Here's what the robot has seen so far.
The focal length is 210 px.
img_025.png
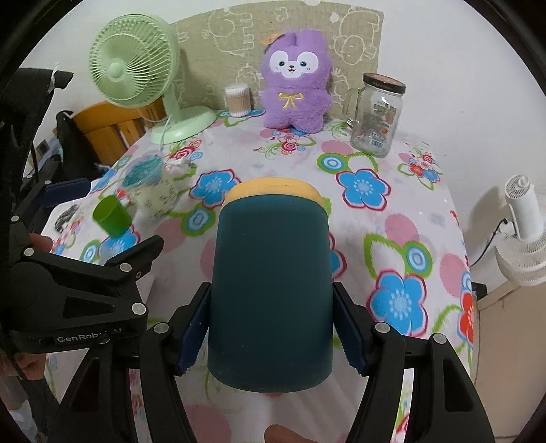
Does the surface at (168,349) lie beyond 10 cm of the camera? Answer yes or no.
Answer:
No
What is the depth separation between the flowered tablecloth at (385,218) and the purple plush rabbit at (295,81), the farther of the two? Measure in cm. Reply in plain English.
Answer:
Relative to the flowered tablecloth at (385,218), the purple plush rabbit at (295,81) is further back by 5.2 cm.
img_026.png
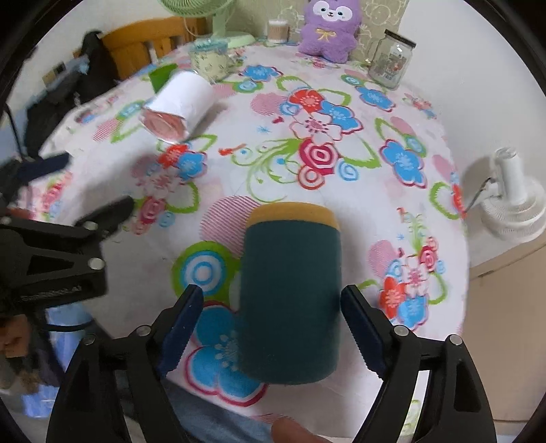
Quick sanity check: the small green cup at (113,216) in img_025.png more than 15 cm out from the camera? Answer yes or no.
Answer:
Yes
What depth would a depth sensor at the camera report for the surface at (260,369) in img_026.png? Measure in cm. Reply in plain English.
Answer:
From the lens, the surface at (260,369) in img_026.png is about 9.4 cm away.
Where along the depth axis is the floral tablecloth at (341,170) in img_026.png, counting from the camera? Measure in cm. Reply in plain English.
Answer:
The camera's distance to the floral tablecloth at (341,170) in img_026.png comes out to 21.2 cm.
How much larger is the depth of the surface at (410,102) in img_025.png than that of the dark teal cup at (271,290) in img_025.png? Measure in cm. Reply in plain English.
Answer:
Seen from the camera, the surface at (410,102) in img_025.png lies further off than the dark teal cup at (271,290) in img_025.png by about 23.4 cm.
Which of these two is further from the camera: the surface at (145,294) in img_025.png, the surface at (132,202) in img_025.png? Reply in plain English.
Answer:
Given the surface at (145,294) in img_025.png and the surface at (132,202) in img_025.png, the farther one from the lens is the surface at (132,202) in img_025.png.
